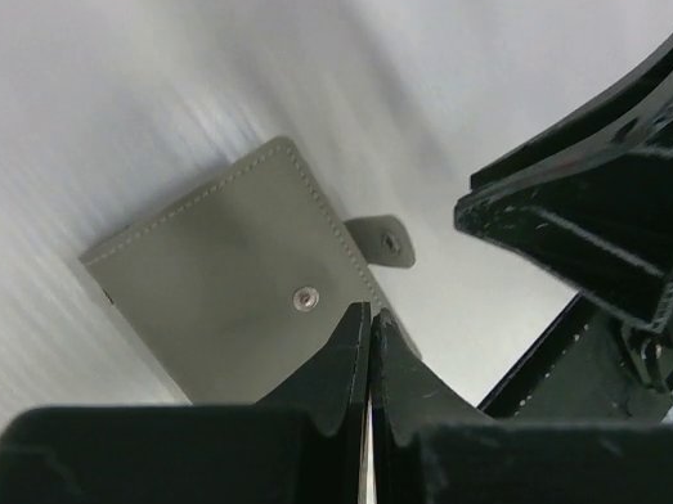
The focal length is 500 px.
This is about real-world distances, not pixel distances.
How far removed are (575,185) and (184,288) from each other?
0.425 ft

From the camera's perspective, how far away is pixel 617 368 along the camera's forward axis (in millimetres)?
314

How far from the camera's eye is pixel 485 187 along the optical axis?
18.0cm

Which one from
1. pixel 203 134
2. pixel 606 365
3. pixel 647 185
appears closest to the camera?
pixel 647 185

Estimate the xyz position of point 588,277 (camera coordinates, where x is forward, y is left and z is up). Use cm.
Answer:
(16.7, -8.6, -0.9)

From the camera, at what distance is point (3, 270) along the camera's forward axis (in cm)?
16.3

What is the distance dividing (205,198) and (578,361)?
245mm

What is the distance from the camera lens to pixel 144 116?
178 millimetres

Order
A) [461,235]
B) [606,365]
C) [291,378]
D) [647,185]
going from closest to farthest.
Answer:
[291,378] → [647,185] → [461,235] → [606,365]

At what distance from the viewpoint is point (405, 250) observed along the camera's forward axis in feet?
0.606

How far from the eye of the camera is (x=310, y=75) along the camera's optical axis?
20.6cm

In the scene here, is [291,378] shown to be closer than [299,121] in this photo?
Yes

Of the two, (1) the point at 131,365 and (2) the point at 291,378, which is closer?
(2) the point at 291,378

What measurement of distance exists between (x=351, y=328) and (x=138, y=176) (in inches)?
4.02

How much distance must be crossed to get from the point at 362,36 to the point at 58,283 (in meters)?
0.152

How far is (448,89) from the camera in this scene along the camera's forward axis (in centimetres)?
23.8

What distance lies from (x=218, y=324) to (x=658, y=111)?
144mm

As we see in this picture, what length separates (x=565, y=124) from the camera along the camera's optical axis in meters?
0.169

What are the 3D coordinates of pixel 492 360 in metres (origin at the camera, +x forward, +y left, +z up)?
(0.266, -0.084, -0.059)

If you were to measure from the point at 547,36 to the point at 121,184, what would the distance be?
0.755ft

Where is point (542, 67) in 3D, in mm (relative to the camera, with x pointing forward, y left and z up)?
(267, -112, 101)

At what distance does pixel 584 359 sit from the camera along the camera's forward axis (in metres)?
0.298
